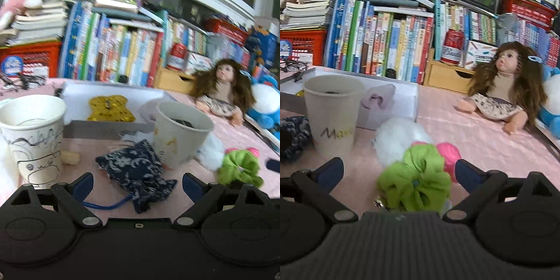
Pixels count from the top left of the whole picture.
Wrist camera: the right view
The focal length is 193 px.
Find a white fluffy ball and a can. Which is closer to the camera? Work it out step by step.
White fluffy ball: pixel (401, 135), depth: about 23.1 cm
Can: pixel (452, 47), depth: about 56.4 cm
Depths: 23.1 < 56.4
Closer to the camera: white fluffy ball
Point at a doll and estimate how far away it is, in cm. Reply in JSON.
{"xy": [504, 83], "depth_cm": 44.1}
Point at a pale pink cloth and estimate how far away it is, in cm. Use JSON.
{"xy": [378, 100], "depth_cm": 32.8}
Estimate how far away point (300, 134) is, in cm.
21.3
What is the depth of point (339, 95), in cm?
18.8
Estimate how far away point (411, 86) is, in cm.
49.9
